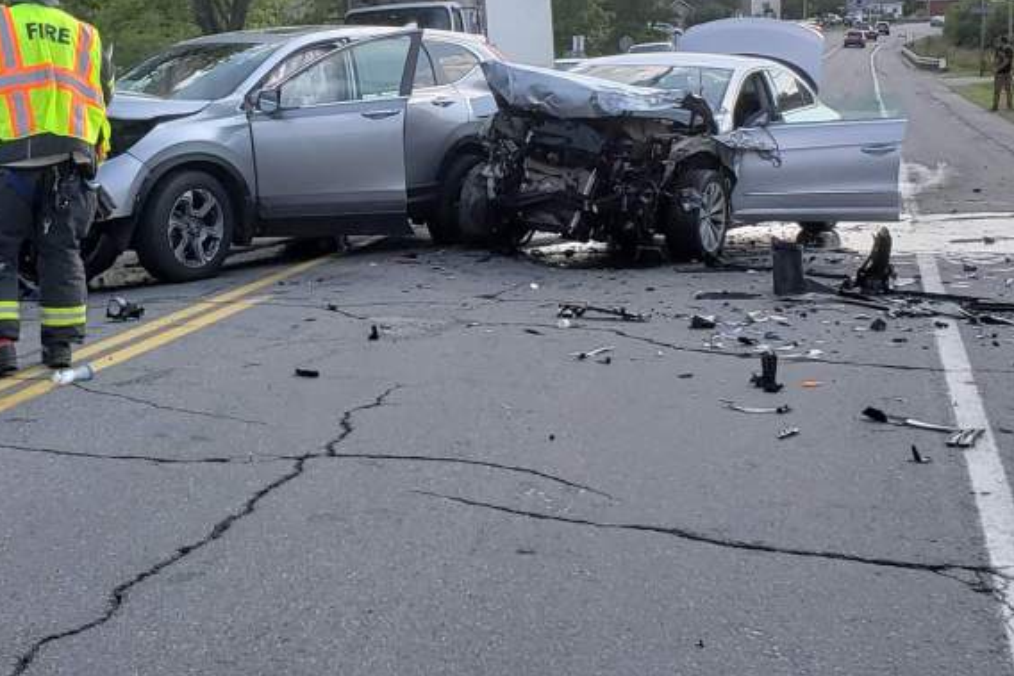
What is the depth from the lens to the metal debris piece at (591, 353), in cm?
747.1
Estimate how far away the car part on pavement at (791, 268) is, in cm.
908.6
